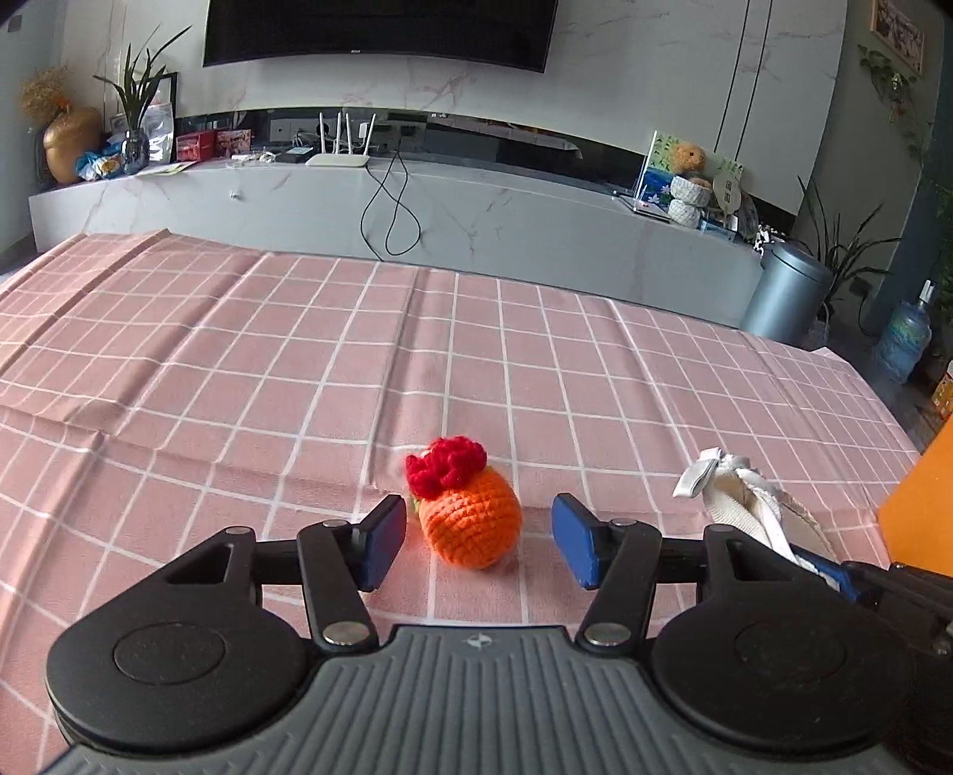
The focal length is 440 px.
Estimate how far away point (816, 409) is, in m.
0.34
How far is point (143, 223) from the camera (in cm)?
124.4
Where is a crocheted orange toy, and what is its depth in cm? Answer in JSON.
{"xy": [470, 527], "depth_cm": 16.3}
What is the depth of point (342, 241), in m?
1.34
